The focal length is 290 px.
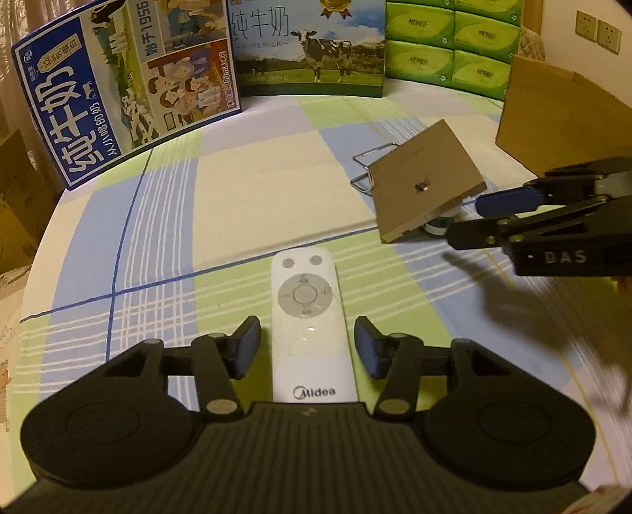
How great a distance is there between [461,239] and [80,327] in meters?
0.280

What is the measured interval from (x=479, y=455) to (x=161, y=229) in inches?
10.17

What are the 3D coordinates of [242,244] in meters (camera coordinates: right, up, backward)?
(-0.049, 0.005, -0.217)

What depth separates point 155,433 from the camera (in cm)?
4.7

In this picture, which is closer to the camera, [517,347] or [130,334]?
[517,347]

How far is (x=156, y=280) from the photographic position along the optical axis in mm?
198

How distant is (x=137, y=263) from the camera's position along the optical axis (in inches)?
8.23

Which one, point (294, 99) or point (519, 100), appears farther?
point (294, 99)

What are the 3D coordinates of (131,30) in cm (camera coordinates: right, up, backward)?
(-20.4, 25.4, -22.0)

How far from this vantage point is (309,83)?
408 mm

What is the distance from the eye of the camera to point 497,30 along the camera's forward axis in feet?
1.071

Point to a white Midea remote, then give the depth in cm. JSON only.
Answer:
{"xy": [310, 328], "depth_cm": 14.9}

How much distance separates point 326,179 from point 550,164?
259 mm

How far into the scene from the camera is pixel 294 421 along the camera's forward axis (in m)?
0.056

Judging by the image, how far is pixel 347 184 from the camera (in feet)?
0.851

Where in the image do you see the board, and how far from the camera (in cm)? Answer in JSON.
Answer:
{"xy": [423, 182], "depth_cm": 20.3}

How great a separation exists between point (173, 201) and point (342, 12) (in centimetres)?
34.0

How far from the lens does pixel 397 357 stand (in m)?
0.087

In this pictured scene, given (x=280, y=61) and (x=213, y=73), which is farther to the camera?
(x=280, y=61)
